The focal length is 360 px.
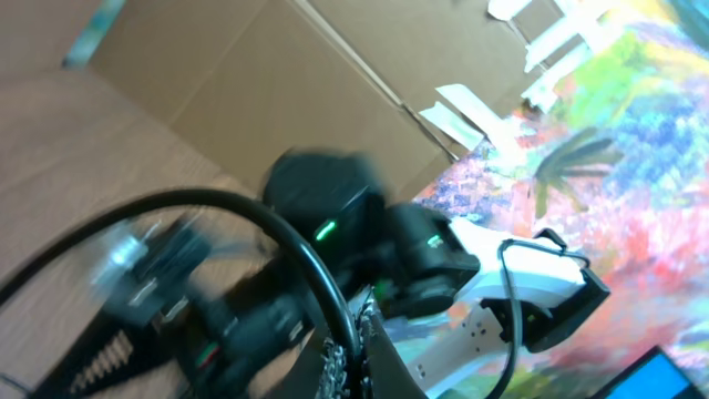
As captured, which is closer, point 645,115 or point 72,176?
point 72,176

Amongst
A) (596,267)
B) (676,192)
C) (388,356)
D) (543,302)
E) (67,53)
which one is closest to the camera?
(388,356)

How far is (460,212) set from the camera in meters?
1.047

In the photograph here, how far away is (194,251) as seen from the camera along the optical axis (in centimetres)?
17.4

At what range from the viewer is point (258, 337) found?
0.678 feet

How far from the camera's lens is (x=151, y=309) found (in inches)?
6.43

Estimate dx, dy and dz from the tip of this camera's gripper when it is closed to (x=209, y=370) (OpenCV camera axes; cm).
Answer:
(-7.1, 5.1, 8.3)

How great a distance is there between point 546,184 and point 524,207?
8.9 cm

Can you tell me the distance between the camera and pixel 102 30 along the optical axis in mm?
775

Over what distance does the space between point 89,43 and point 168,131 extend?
238 mm

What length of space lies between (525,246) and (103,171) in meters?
0.688

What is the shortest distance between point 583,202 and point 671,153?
0.257 metres

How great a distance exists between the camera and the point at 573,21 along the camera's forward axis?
815 millimetres

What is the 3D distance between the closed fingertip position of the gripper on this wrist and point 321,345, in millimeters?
25

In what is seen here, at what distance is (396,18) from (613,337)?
1.345 metres

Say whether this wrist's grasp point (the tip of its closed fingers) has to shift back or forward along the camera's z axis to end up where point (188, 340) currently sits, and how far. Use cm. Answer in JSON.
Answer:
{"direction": "forward", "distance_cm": 9.3}

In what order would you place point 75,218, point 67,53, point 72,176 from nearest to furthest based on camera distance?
point 75,218 → point 72,176 → point 67,53

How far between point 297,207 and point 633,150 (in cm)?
113.4

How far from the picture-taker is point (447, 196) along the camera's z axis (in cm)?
102.0

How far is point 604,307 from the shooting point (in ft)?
4.092

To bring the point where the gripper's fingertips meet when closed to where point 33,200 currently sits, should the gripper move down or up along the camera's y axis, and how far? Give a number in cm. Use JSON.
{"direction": "up", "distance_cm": 3.4}

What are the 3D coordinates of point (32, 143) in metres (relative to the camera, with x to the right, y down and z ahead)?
(-0.516, -0.091, 0.569)

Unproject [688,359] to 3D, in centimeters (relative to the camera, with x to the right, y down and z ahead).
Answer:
(129.9, 62.0, 139.0)

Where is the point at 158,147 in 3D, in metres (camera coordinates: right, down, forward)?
(-0.442, -0.118, 0.805)

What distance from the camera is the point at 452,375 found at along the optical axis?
1.506 feet

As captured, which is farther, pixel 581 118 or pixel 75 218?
pixel 581 118

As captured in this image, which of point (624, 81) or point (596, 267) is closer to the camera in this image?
point (624, 81)
